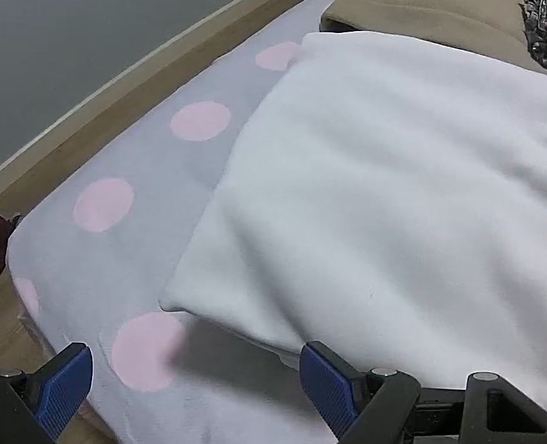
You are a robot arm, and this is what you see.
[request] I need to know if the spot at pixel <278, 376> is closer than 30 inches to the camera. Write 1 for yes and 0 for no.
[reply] 1
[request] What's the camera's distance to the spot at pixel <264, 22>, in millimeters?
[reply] About 1426 millimeters from the camera.
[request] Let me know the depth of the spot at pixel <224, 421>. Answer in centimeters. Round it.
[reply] I'd say 32 centimeters.
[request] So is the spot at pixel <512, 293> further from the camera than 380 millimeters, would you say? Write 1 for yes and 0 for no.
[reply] 0
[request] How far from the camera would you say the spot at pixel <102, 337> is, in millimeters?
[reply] That's 374 millimeters.
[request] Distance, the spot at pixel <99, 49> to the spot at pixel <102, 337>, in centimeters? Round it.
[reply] I'd say 100 centimeters.
